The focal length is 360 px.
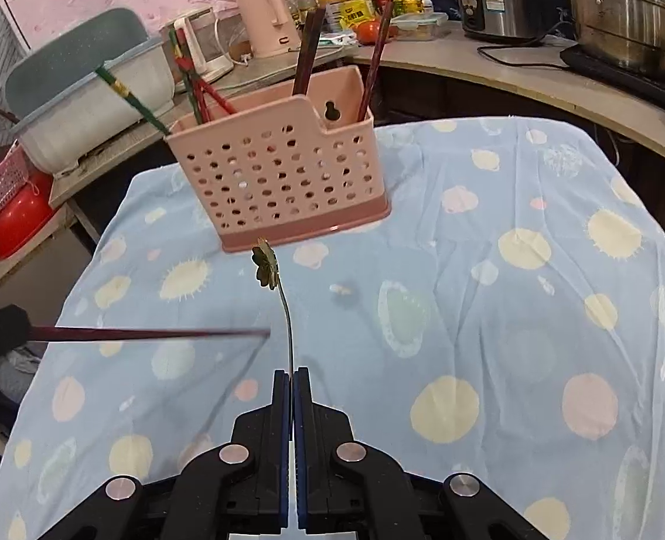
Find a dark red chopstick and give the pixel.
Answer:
[149, 334]

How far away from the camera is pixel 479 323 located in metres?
0.26

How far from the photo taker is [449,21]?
1.08m

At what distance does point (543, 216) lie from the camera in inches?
12.39

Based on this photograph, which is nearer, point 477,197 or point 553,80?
point 477,197

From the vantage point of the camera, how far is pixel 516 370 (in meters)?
0.22

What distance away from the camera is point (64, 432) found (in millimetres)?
245

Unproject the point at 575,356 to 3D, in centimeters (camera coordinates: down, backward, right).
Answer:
(5.8, -21.4, 17.8)

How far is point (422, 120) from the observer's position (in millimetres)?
939

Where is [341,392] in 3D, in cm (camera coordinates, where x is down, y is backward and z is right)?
(8.5, -24.3, 0.8)

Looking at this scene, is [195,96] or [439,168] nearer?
[195,96]

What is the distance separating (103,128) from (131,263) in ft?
1.52

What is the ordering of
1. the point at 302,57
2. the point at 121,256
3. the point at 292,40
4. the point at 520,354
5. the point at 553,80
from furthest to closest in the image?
the point at 292,40 > the point at 553,80 > the point at 121,256 > the point at 302,57 > the point at 520,354

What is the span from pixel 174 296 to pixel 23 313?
238mm

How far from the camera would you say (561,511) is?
0.483 ft

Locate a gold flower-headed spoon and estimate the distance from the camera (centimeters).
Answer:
[266, 264], 18.5 centimeters

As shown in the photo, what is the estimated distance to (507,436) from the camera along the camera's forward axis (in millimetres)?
193

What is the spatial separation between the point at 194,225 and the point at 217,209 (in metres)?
0.11

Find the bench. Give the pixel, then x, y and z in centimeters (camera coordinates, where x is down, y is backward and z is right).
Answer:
(552, 321), at (3.6, -23.9, 16.9)

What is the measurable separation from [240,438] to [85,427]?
276 mm
